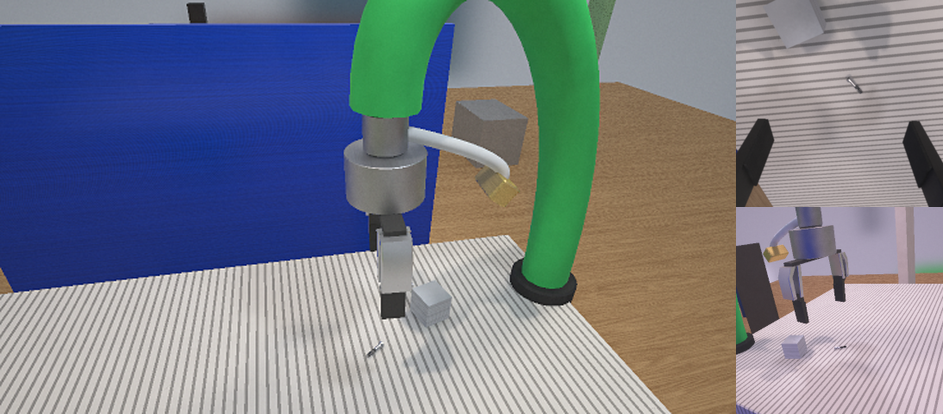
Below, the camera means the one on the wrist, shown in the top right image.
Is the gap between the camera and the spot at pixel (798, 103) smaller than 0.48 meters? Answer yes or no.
Yes.
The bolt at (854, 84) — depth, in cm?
22.3 centimeters.
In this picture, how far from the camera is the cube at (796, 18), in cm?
15.2 centimeters.
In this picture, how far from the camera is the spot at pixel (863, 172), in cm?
33.3 centimeters.
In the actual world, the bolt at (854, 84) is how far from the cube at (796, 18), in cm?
10.1 centimeters.
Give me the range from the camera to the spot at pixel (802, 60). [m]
0.212 meters.
